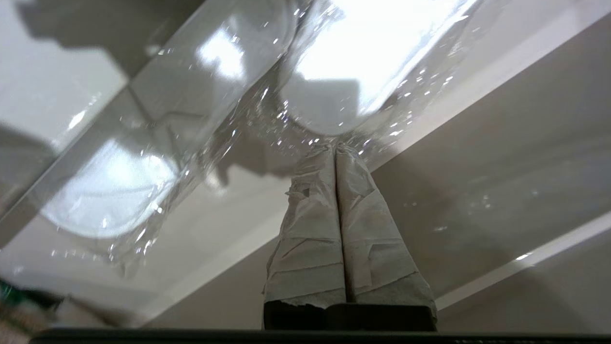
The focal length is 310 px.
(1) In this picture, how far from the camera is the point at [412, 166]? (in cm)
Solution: 30.3 cm.
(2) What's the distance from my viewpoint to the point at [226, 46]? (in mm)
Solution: 195 mm.
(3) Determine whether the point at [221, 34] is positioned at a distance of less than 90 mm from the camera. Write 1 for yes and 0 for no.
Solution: 0
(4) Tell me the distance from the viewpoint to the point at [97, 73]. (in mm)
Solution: 194 mm.
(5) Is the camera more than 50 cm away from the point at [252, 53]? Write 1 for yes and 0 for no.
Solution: 0
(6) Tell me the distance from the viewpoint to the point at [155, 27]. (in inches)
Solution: 7.1 in.
